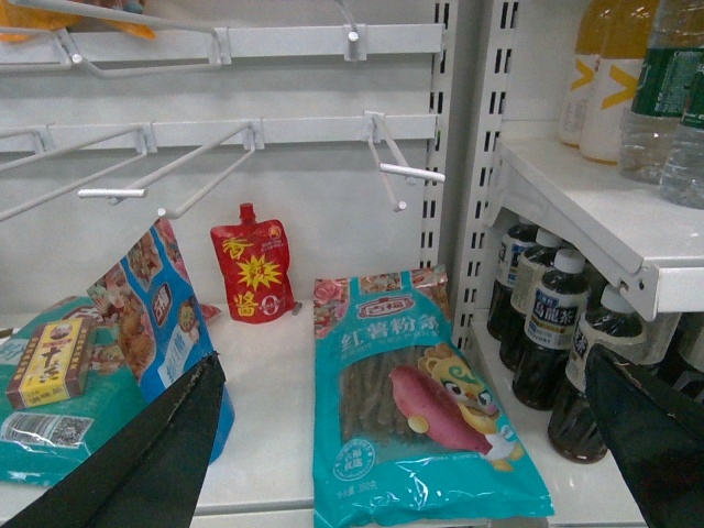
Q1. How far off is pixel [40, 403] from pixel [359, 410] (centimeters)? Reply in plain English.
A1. The 3D distance between pixel [359, 410] and pixel [40, 403] comes to 30.9 cm.

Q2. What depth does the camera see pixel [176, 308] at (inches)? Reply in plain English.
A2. Pixel [176, 308] appears at a camera distance of 16.0 in.

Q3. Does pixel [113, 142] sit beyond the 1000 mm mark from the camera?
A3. no

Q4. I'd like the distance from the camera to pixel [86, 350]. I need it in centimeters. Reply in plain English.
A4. Pixel [86, 350] is at a depth of 47.6 cm.

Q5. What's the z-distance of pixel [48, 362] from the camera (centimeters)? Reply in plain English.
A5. Along the camera's viewing axis, pixel [48, 362] is 44.5 cm out.

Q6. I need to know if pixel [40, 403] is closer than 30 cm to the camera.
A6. no

